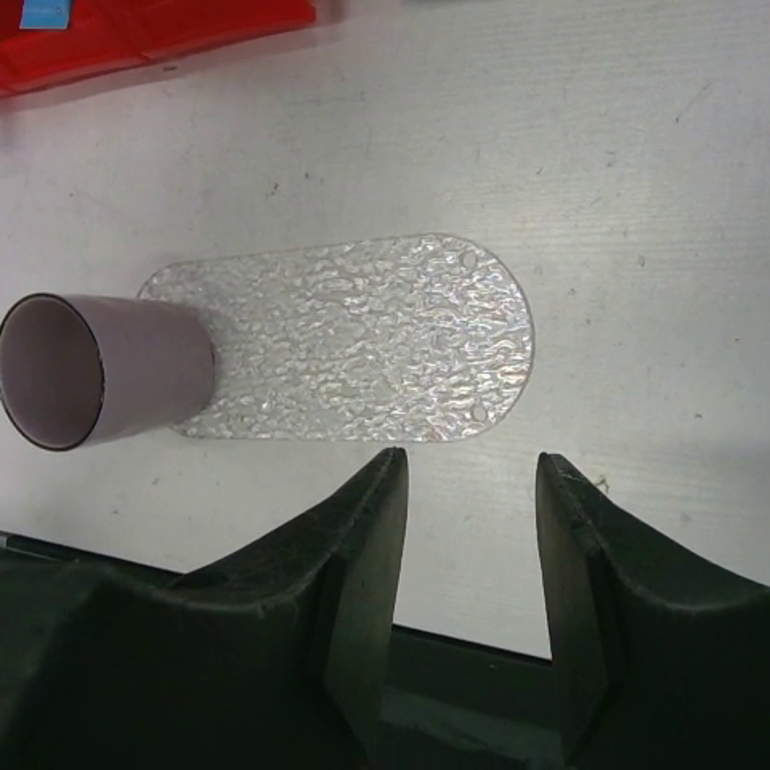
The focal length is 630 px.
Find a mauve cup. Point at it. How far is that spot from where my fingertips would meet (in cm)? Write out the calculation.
Where the fingertips would meet: at (468, 462), depth ≈ 14.9 cm
Mauve cup: at (125, 353), depth ≈ 34.6 cm
Ahead = object depth − fingertip depth = 34.6 − 14.9 = 19.7 cm
Right of the fingertips ≈ -19.3 cm
Down from the fingertips ≈ -3.5 cm
Straight-line distance = √(ahead² + right² + down²) = √(19.7² + (-19.3)² + (-3.5)²) = 27.8 cm
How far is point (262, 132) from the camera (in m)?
0.383
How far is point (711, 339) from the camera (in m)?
0.305
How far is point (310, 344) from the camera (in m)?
0.388
